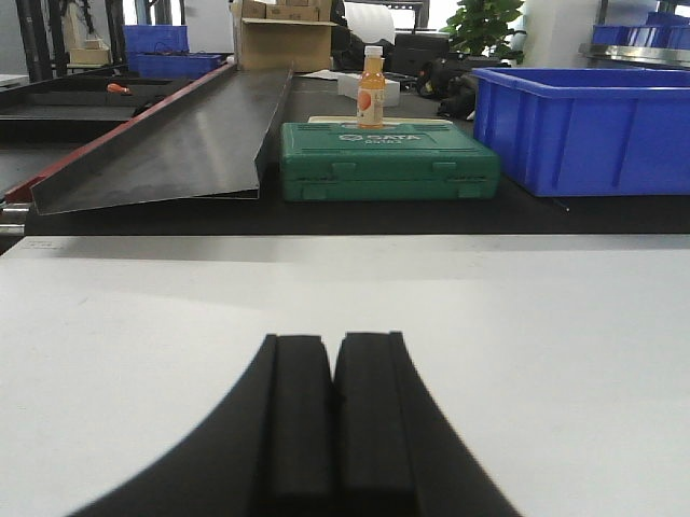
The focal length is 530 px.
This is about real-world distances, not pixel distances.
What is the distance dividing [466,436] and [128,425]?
0.865ft

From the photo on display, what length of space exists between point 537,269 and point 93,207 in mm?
595

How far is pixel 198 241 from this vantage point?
0.767m

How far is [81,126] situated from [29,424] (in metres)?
1.413

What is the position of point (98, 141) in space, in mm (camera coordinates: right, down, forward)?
(-449, -176, 1015)

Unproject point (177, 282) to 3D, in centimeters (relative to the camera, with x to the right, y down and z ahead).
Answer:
(-19.1, 6.0, 64.8)

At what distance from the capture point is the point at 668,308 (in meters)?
0.615

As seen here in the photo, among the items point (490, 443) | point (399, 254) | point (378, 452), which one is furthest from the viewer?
point (399, 254)

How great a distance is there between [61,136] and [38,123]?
0.245 ft

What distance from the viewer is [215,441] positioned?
81mm

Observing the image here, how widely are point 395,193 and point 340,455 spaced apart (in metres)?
0.758

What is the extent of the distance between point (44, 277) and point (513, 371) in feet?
1.797

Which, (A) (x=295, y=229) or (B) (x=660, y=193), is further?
(B) (x=660, y=193)

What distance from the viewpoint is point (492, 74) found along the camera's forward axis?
0.983 m

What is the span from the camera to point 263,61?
2700 mm

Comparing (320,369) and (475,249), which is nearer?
(320,369)

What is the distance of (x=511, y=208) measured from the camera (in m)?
0.841

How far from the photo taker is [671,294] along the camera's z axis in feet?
2.125

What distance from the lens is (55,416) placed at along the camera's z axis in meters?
0.427

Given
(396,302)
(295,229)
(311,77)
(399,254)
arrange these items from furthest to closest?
(311,77), (295,229), (399,254), (396,302)

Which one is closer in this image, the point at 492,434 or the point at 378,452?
the point at 378,452

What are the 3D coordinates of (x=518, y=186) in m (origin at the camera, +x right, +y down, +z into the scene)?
(0.309, -0.080, 0.900)

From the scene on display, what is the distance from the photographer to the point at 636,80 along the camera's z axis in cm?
111.6
